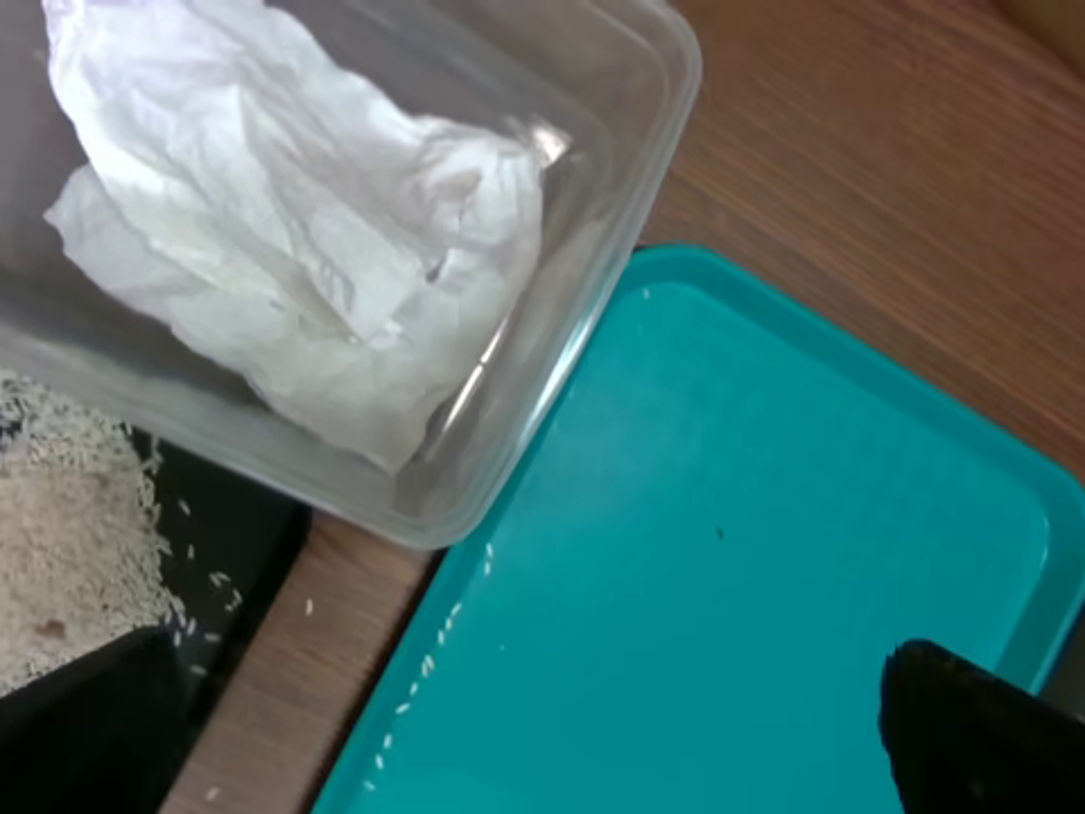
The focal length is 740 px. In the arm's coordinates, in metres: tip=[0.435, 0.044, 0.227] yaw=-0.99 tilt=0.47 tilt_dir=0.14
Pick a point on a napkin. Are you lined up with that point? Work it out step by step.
Napkin: at (299, 215)
Spot straight below the gripper: (438, 504)
Error right in the picture ~ -0.046 m
Error up in the picture ~ 0.095 m
Picture right, in the arm's axes = (cos(yaw), sin(yaw)) = (cos(-0.99), sin(-0.99)) = (0.549, -0.836)
Picture up, in the arm's axes = (-sin(yaw), cos(yaw)) = (0.836, 0.549)
Move = error right * picture right + error up * picture up = -0.046 * (0.549, -0.836) + 0.095 * (0.836, 0.549) = (0.054, 0.091) m
Target = tip + move = (0.435, 0.044) + (0.054, 0.091) = (0.489, 0.135) m
Distance to move = sqrt(0.054**2 + 0.091**2) = 0.106 m
Lined up (within 0.02 m)? 0.106 >= 0.02, so no
